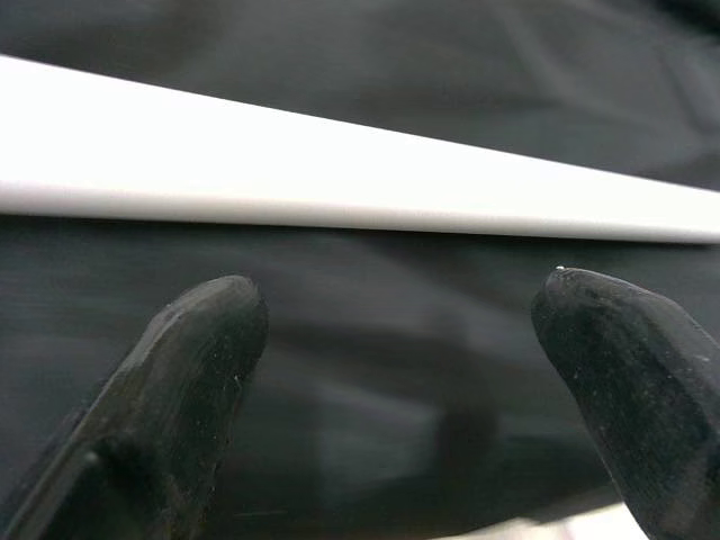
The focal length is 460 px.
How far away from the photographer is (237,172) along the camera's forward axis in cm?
11.6

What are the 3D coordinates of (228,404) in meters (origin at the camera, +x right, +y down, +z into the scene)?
(-0.025, 0.024, 0.082)

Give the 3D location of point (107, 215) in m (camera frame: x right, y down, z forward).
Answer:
(-0.062, -0.013, 0.108)

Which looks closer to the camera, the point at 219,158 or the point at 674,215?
the point at 219,158

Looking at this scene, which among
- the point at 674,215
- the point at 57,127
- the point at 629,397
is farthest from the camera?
the point at 674,215

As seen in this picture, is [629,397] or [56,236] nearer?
[629,397]

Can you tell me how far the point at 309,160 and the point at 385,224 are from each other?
31 mm

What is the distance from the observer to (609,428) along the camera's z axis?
0.248ft

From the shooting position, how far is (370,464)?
0.121 m

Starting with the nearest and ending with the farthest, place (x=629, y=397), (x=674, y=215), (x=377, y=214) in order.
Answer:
1. (x=629, y=397)
2. (x=377, y=214)
3. (x=674, y=215)

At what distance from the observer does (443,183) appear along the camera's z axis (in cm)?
14.2

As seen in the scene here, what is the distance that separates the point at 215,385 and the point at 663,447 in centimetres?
6.7

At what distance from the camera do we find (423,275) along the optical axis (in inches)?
5.58

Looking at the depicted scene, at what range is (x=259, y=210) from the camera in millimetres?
122

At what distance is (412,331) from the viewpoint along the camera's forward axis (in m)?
0.138

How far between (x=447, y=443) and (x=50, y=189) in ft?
0.389

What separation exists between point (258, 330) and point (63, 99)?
68 mm

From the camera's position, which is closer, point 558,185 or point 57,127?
point 57,127

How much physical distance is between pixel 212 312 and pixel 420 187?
80mm

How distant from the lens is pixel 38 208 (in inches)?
4.01

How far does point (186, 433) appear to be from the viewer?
6.6 centimetres

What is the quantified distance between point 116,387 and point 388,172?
0.094 metres

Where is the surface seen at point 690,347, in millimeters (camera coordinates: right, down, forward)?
(44, 11, 63)
